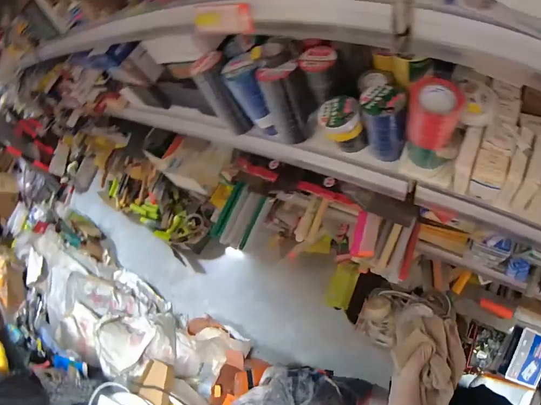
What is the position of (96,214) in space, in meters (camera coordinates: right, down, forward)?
(-1.326, 0.039, 2.265)

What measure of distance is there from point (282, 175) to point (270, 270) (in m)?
0.673

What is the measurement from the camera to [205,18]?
14.33 inches

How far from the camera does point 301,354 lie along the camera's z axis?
4.701 feet

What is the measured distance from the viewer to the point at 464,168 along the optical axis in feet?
1.369

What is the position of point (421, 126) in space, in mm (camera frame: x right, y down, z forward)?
(200, -109, 414)

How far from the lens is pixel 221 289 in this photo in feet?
5.286

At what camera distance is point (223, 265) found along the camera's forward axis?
5.236 feet

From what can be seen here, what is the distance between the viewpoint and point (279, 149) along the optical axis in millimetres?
674

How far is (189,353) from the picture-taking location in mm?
1367

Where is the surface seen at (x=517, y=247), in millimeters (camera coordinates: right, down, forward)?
(548, 89, 591)

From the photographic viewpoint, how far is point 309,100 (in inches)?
21.95

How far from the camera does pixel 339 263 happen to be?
3.977 feet
